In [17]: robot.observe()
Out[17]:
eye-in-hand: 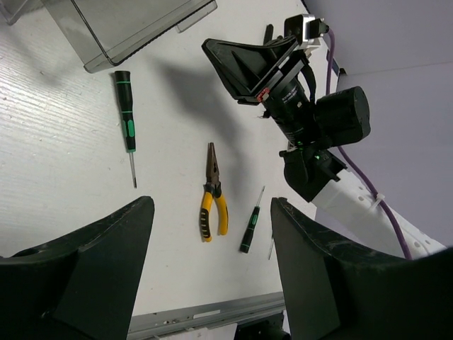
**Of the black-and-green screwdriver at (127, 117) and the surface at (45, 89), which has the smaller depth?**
The surface at (45, 89).

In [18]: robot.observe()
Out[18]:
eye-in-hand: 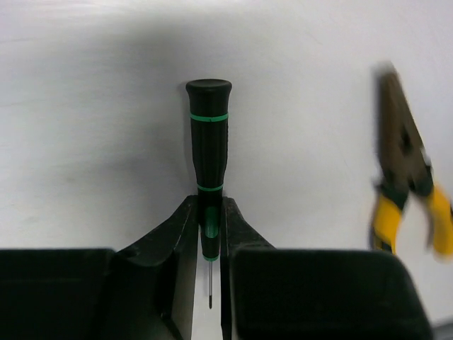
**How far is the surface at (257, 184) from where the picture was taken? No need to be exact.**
~158 millimeters.

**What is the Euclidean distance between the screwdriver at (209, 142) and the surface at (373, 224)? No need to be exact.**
~141 millimeters.

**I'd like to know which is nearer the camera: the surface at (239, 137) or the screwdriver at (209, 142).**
The screwdriver at (209, 142).

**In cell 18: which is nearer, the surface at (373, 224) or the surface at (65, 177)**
The surface at (65, 177).

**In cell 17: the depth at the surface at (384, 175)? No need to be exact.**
~800 millimeters.

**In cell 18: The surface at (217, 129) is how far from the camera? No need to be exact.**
~118 millimeters.

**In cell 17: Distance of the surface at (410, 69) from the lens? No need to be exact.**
~818 millimeters.

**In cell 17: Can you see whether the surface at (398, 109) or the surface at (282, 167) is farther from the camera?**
The surface at (398, 109).

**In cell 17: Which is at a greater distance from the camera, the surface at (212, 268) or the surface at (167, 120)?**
The surface at (212, 268).

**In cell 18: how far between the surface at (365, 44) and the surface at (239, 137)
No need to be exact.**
~74 millimeters.

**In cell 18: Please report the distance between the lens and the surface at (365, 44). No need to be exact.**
~131 millimeters.

